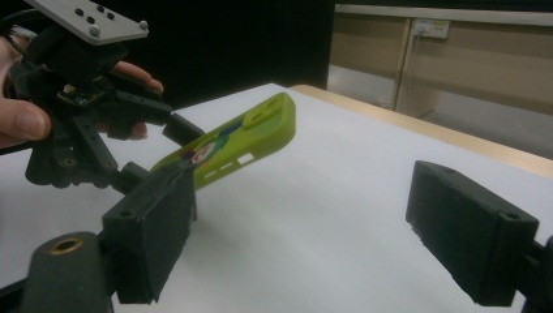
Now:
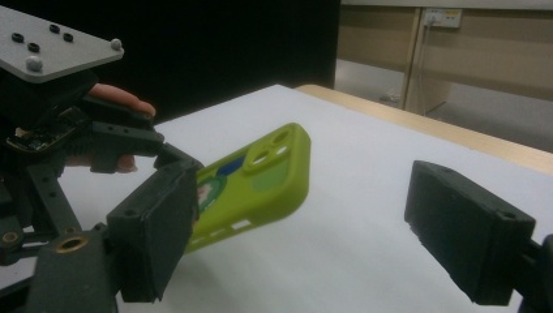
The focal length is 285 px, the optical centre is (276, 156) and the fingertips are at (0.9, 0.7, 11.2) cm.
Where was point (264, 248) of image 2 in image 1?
[264, 211]
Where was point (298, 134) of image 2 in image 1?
[285, 100]
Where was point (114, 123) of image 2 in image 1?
[132, 93]
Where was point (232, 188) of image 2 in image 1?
[235, 139]
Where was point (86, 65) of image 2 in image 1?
[124, 38]
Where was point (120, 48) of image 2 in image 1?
[146, 29]
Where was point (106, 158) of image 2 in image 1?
[123, 124]
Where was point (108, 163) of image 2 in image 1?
[124, 129]
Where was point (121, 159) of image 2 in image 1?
[135, 126]
